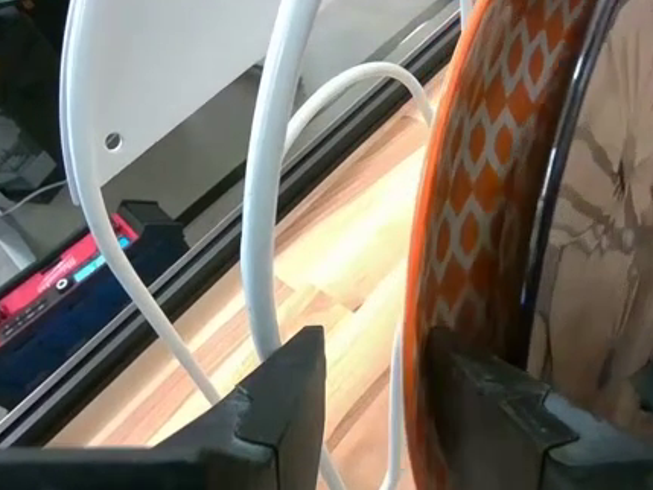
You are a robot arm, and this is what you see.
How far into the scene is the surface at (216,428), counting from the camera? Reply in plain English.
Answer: 0.061 meters, roughly.
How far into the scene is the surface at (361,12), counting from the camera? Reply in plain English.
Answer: 2.261 meters, roughly.
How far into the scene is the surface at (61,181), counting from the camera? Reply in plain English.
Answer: 1.931 meters, roughly.
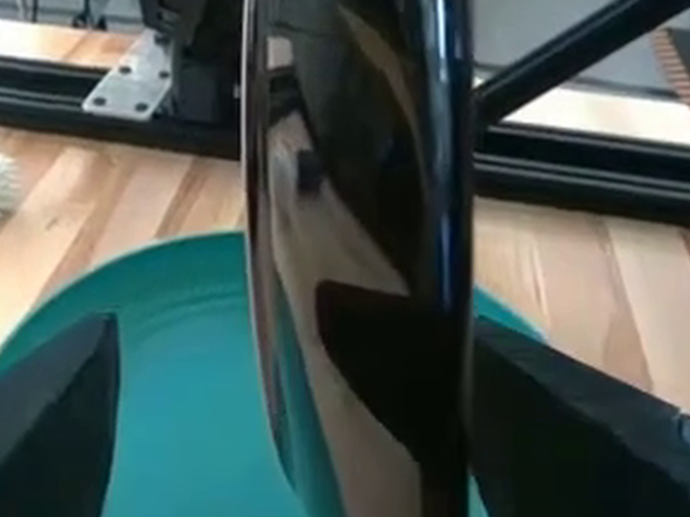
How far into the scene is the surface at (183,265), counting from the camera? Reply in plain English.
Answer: 0.382 meters, roughly.
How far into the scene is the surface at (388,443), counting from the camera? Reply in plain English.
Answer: 0.091 meters, roughly.
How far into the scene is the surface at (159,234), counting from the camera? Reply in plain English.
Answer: 0.444 meters, roughly.
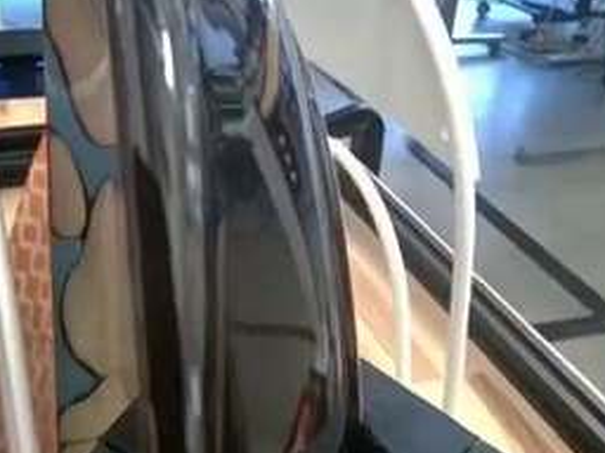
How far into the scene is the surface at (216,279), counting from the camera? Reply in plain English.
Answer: 0.070 meters, roughly.
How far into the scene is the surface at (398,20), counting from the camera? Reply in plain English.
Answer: 0.231 meters, roughly.
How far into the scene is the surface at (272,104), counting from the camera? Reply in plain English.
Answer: 0.077 meters, roughly.
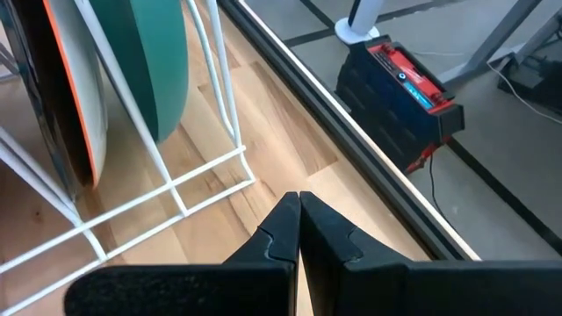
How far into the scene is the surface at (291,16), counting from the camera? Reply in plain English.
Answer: 1.863 meters, roughly.
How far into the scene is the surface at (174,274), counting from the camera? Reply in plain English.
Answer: 0.034 meters, roughly.
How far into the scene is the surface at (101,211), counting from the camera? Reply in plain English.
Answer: 0.245 meters, roughly.
